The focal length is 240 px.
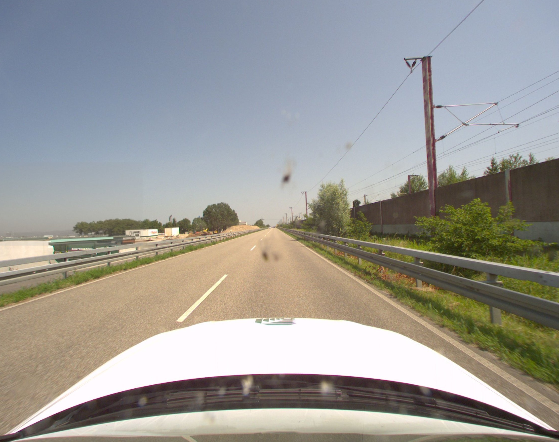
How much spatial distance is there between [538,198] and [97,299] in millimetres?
14839

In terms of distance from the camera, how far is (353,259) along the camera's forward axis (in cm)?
1099

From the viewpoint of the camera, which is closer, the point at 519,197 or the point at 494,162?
the point at 519,197

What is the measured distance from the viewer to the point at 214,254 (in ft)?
44.6

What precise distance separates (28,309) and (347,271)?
7.85 m

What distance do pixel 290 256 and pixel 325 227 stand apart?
42.1 ft

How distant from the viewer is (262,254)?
1301 centimetres

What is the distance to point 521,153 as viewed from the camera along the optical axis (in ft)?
142

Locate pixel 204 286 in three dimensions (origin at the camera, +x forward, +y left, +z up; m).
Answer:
(6.26, 1.96, -1.67)

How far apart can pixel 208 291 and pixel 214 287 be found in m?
0.48

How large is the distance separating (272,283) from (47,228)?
35.1 m

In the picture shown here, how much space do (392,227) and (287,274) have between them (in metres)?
16.7

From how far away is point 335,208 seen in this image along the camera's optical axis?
2413cm

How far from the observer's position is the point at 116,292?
571 cm

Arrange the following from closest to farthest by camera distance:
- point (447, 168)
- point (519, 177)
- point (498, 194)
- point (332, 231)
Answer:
1. point (519, 177)
2. point (498, 194)
3. point (332, 231)
4. point (447, 168)

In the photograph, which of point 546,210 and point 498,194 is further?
point 498,194

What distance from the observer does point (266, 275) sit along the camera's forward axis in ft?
24.6

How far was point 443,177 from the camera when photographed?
59217 millimetres

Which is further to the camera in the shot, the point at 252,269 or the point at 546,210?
the point at 546,210

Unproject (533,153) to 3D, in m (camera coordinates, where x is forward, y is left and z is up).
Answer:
(42.33, -42.32, 11.10)

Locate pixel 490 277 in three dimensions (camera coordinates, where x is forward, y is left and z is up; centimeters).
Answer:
(396, -334, -88)

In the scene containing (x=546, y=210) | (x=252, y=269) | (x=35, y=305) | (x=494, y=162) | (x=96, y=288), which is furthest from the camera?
(x=494, y=162)

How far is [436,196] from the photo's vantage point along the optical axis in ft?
51.0
